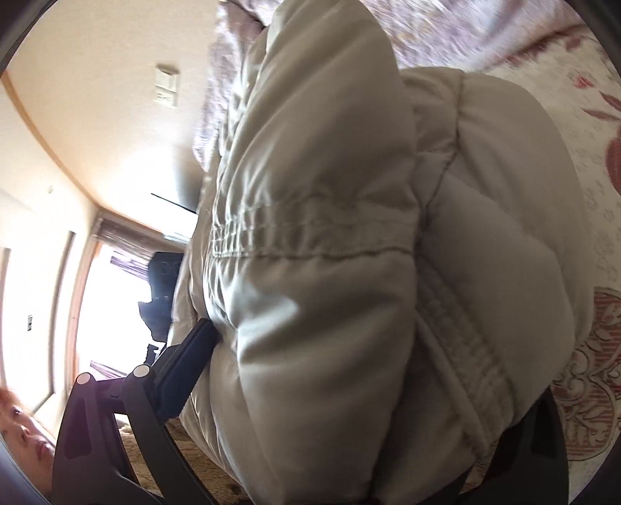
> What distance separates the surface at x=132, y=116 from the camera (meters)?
0.629 meters
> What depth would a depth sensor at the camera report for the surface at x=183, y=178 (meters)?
1.034 meters
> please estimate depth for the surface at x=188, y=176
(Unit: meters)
1.016 meters
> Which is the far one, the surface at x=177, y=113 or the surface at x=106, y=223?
the surface at x=106, y=223
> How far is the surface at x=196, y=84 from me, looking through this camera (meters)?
0.519 meters
